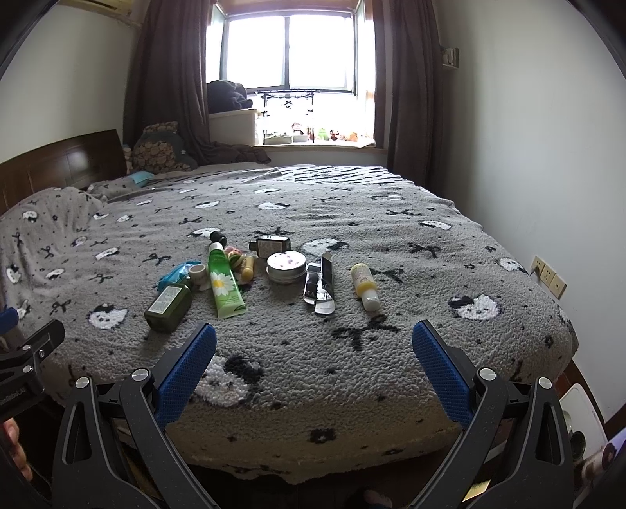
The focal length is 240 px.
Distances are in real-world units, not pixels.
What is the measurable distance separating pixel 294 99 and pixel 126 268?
7.312ft

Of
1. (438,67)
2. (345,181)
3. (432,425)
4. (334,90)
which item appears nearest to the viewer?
(432,425)

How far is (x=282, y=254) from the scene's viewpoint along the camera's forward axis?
0.423 meters

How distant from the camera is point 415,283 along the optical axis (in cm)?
38.4

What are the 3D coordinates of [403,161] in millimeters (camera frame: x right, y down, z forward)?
(691, -726, 1637)

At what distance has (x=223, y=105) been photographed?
1529 mm

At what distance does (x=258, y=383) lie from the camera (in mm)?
232

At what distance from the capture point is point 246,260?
42.5 centimetres

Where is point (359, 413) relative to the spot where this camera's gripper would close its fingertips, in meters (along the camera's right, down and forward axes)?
(0.049, 0.129, 0.084)

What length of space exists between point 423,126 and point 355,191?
3.831 feet

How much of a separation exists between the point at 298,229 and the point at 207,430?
18.40 inches

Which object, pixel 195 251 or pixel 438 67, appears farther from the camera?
pixel 438 67

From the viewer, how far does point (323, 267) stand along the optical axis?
379 millimetres

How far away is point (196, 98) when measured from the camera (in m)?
1.327

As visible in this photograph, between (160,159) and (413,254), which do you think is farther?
(160,159)

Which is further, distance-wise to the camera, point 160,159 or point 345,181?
point 160,159

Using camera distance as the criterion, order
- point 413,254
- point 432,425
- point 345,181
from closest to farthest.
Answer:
point 432,425
point 413,254
point 345,181

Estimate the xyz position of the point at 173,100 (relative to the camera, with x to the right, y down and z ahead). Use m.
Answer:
(-1.073, -1.211, 1.330)

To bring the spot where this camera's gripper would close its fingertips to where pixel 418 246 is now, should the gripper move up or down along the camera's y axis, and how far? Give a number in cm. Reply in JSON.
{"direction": "up", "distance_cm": 6.2}

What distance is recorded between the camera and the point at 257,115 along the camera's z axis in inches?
64.41

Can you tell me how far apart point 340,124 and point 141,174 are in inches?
76.57

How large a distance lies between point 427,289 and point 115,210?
3.968ft

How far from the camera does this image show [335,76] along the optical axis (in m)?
2.016

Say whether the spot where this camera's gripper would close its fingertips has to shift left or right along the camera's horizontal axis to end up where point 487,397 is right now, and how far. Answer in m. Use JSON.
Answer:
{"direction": "right", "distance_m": 0.054}

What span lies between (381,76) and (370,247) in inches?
68.70

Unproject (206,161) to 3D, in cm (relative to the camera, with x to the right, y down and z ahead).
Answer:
(-80.4, -72.8, 160.8)

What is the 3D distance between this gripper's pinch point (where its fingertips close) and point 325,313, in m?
0.198
